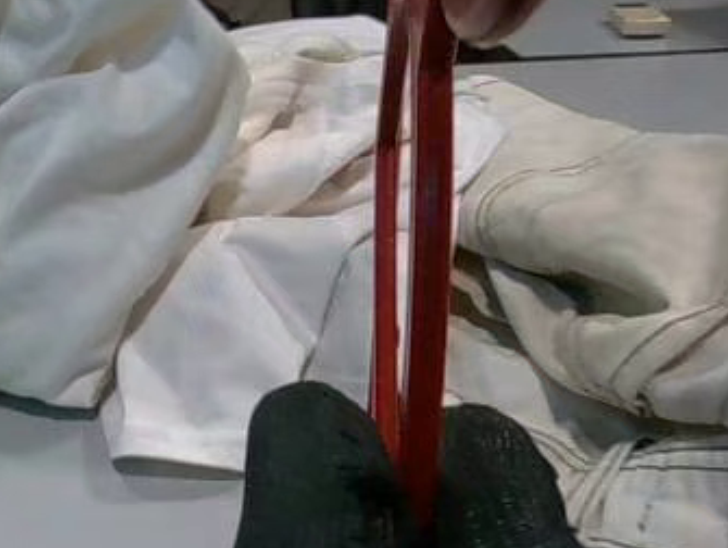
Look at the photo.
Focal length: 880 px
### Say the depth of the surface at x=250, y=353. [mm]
310 mm

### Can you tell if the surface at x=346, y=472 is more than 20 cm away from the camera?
no

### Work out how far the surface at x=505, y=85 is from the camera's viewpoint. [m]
0.577 m

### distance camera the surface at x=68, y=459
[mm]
301 mm

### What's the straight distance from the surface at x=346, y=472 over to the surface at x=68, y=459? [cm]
25.6 cm

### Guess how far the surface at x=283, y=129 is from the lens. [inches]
16.5 in

